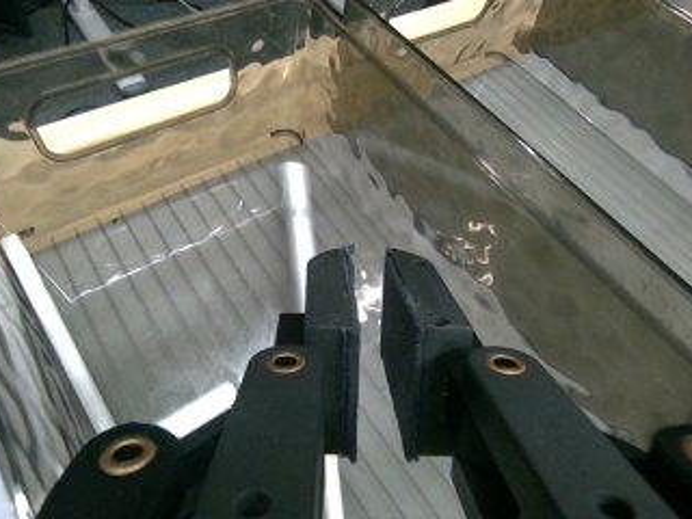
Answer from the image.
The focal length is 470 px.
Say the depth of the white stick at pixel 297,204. I'd estimate 9.1 inches.
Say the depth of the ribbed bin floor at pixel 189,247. I'd estimate 8.2 inches.
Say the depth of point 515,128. I'd estimate 11.5 inches.
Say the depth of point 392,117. I'd estimate 7.3 inches.
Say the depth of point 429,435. I'd estimate 3.2 inches.
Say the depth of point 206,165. I'd estimate 9.1 inches.
